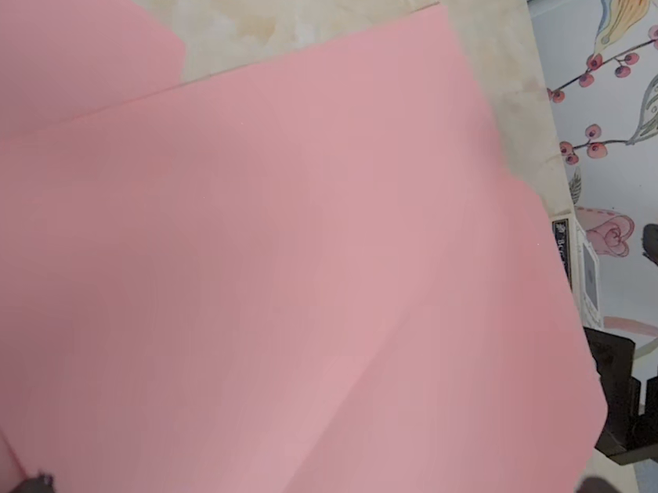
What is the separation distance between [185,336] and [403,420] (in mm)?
98

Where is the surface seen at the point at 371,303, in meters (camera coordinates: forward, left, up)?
(0.192, -0.015, -0.019)

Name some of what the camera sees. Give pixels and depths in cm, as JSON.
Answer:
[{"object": "small white card", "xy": [584, 269], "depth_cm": 38.8}]

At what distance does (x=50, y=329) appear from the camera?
0.104 meters

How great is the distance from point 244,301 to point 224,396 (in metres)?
0.024

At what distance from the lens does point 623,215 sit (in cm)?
53.8

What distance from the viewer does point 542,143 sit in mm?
440

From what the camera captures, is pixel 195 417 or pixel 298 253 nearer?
pixel 195 417

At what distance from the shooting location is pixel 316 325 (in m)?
0.167

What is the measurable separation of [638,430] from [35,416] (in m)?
0.303

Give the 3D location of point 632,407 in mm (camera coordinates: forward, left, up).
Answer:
(308, -171, -84)

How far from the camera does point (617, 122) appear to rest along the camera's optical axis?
532 mm

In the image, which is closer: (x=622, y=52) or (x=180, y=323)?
(x=180, y=323)

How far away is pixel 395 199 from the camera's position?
221mm

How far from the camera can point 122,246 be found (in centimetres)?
11.9

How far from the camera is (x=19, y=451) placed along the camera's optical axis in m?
0.096

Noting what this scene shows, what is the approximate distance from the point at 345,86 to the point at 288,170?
0.055m

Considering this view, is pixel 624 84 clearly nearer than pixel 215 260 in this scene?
No
